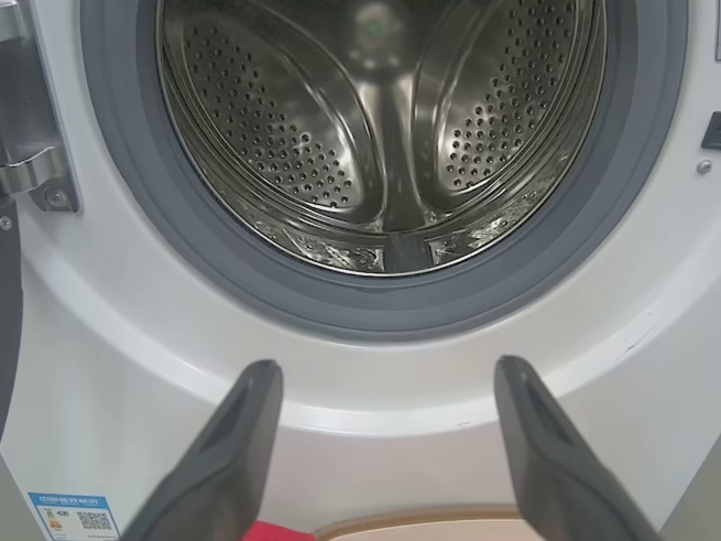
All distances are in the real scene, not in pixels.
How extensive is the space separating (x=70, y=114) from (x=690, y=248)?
0.400 m

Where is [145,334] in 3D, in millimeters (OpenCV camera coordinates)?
(-156, 47, 394)

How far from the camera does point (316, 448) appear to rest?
0.457m

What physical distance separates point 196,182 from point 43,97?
0.317ft

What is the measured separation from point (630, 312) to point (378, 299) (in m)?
0.185

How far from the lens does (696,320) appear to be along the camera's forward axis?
366 millimetres

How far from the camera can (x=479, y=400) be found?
1.416ft

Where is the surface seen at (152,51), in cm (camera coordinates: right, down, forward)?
(-11.9, -12.6, 32.3)

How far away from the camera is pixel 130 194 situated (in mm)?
353

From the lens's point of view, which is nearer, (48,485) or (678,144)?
(678,144)

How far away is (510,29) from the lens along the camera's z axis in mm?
618

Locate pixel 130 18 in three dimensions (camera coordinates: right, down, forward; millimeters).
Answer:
(-127, -139, 311)

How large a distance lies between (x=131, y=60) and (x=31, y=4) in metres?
0.054

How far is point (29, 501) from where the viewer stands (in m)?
0.455

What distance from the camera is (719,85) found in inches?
11.91

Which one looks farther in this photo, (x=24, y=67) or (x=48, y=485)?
(x=48, y=485)

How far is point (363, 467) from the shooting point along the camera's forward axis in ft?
1.507

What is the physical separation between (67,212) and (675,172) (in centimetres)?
38.5

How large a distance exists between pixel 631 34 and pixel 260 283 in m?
0.281

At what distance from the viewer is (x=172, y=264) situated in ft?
1.235
